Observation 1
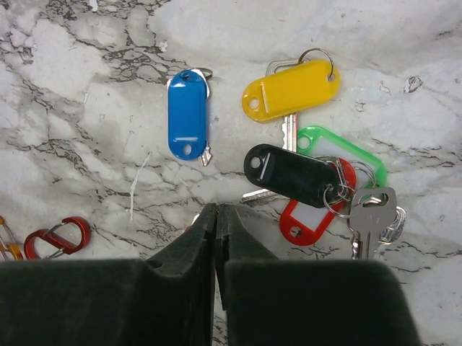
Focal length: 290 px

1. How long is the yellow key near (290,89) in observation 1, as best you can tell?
Around 50 millimeters.
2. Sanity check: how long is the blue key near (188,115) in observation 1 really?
Around 49 millimeters.
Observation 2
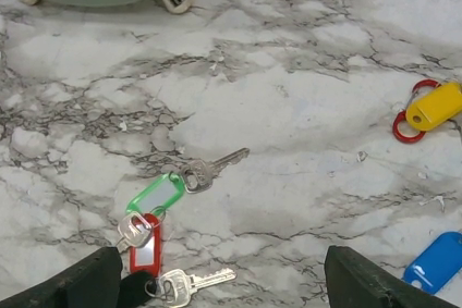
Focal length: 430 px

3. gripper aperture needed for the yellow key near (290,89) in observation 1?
Around 22 millimeters.
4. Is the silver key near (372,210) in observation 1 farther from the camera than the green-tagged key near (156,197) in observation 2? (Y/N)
N.
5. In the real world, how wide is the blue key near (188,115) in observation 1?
Around 23 millimeters.
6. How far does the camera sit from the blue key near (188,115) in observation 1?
Around 154 millimeters.
